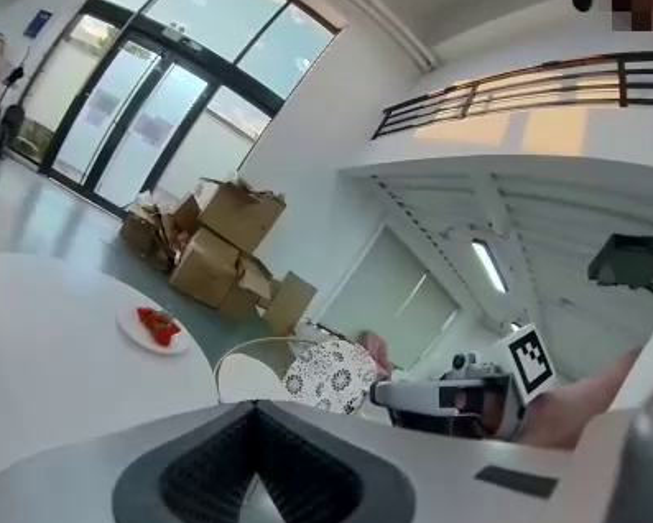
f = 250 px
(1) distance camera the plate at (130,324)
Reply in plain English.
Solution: Its depth is about 0.35m.
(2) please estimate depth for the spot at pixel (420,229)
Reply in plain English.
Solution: About 4.64m from the camera.
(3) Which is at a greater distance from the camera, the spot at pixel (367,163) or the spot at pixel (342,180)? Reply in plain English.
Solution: I'd go with the spot at pixel (342,180).
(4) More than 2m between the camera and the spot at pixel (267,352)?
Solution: Yes.
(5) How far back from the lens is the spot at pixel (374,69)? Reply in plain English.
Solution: It's about 3.51m away.
